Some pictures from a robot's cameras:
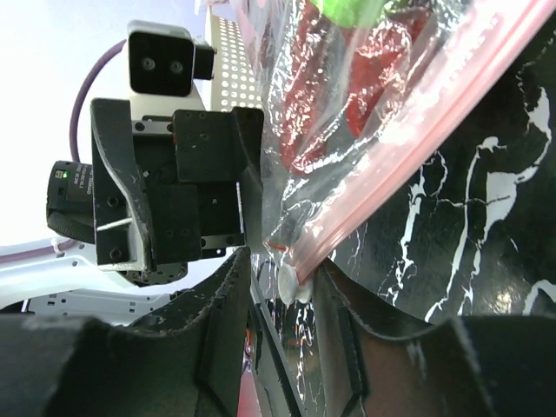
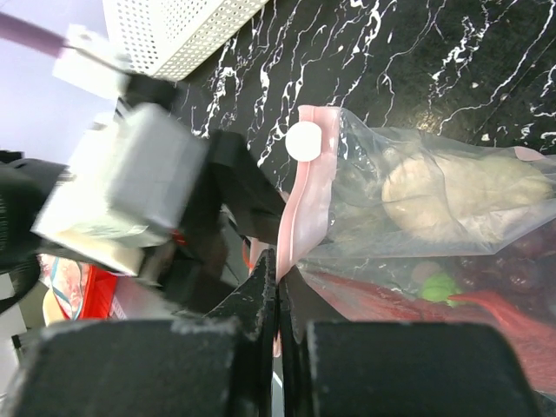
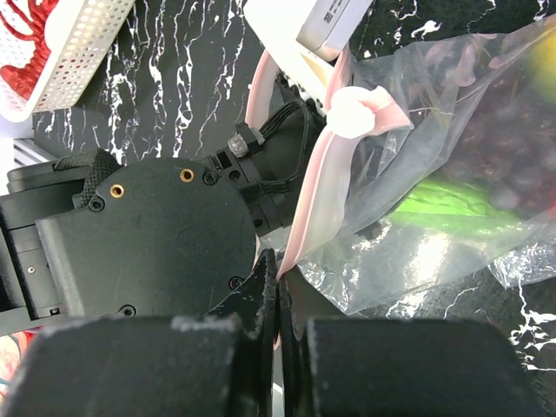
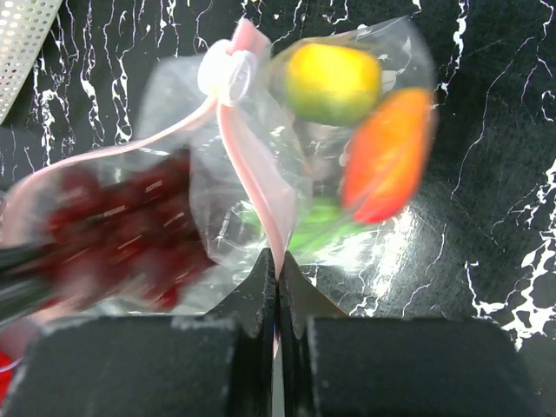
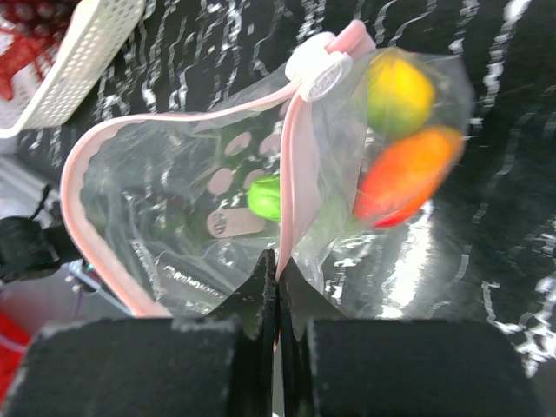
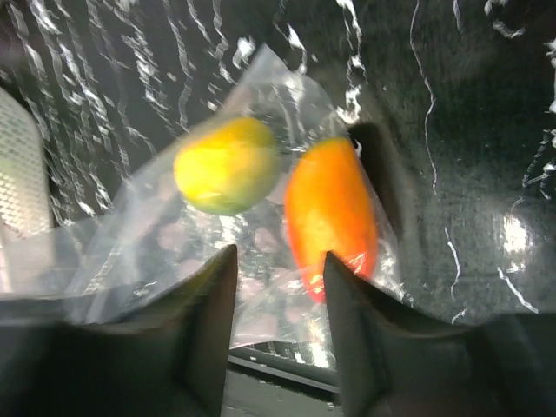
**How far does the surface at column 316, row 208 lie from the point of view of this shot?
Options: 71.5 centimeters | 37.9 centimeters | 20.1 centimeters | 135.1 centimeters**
20.1 centimeters

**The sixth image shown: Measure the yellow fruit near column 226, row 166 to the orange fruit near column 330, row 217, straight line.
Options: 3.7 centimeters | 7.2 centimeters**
7.2 centimeters

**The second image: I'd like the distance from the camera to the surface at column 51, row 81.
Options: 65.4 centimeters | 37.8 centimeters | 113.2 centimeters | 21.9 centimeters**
65.4 centimeters

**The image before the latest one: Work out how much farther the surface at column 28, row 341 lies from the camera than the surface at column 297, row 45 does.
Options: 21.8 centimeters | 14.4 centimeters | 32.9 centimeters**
32.9 centimeters

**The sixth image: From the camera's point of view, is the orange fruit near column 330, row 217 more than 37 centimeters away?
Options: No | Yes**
No

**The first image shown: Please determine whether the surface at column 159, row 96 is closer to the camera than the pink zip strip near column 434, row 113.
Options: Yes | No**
No

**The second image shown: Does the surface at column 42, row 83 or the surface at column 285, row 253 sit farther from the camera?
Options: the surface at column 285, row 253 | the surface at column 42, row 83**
the surface at column 42, row 83

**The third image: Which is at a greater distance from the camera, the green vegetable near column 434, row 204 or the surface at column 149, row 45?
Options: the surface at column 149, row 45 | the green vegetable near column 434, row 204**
the surface at column 149, row 45

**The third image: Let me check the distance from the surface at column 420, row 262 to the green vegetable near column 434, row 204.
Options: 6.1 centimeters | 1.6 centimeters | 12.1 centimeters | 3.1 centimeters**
6.1 centimeters

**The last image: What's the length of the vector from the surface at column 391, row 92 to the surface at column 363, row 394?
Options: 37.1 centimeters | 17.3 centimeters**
17.3 centimeters

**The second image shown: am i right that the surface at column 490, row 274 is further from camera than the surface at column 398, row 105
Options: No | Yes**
No

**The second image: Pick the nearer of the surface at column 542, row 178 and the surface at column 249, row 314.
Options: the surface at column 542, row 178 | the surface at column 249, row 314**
the surface at column 249, row 314

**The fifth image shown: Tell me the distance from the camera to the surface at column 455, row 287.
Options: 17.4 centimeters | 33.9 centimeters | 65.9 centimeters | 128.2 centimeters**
33.9 centimeters

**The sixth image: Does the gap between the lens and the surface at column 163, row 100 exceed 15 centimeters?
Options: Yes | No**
Yes

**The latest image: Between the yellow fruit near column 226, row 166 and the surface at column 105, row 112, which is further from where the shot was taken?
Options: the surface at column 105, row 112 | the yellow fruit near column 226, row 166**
the surface at column 105, row 112

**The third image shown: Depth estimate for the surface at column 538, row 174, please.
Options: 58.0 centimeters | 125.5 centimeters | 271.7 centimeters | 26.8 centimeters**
26.8 centimeters

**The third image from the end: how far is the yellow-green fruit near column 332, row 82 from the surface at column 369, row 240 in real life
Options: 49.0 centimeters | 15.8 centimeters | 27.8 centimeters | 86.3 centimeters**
15.8 centimeters

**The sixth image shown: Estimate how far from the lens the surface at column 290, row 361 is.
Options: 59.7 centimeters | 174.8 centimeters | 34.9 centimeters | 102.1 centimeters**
34.9 centimeters

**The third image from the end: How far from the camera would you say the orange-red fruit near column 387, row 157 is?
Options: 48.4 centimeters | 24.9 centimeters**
24.9 centimeters

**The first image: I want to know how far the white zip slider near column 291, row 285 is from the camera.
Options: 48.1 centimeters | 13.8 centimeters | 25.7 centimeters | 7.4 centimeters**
13.8 centimeters

